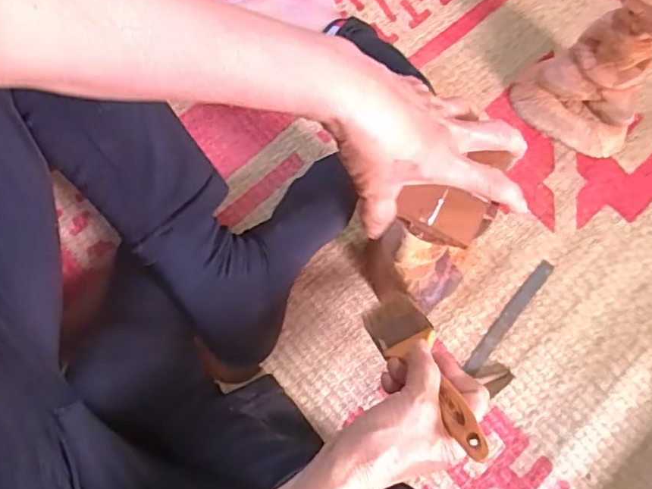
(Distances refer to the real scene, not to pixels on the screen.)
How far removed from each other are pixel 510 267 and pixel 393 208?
0.736ft

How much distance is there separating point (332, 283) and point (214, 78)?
29.1cm

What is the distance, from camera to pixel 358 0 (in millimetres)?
618

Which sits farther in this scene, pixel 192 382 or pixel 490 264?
pixel 490 264

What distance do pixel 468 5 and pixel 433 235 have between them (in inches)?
13.42

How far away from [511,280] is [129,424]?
0.358 metres

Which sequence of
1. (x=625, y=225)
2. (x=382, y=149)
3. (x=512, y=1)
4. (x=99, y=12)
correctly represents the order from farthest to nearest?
(x=512, y=1)
(x=625, y=225)
(x=382, y=149)
(x=99, y=12)

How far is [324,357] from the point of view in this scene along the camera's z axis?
0.531 meters

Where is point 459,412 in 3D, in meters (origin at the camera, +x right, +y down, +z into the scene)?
(0.090, 0.113, 0.391)

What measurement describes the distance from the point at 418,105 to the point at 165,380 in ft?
0.942

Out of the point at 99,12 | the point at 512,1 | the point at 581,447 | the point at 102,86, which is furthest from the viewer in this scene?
the point at 512,1

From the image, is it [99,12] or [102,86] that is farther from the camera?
[102,86]

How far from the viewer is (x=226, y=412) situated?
1.519ft

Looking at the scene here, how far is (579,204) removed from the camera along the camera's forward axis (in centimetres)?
58.0

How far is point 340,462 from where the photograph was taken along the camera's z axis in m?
0.368

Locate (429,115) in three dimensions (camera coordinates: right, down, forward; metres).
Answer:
(0.062, -0.077, 0.349)

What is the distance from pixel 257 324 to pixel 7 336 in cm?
17.9

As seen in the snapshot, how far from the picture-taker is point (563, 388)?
20.80 inches

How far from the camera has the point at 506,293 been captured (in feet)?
1.803

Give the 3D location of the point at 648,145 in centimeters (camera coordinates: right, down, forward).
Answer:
(32.9, -10.1, 59.0)

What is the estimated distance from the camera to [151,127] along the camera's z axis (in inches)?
15.99

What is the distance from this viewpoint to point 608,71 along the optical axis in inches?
21.24

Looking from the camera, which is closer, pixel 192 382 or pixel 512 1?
pixel 192 382
